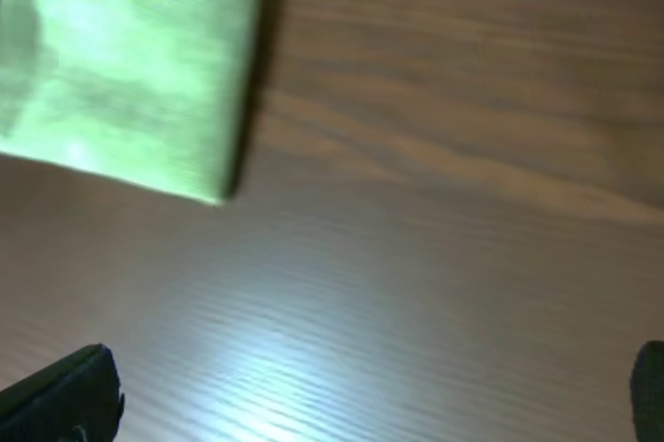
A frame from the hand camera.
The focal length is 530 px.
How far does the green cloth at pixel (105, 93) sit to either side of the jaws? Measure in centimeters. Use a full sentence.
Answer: Measured left/right from the fingertips, the green cloth at pixel (105, 93) sits 13.9 centimeters left.
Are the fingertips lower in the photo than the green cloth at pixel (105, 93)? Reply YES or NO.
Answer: YES.
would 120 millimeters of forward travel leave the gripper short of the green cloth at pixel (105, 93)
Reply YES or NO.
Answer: YES
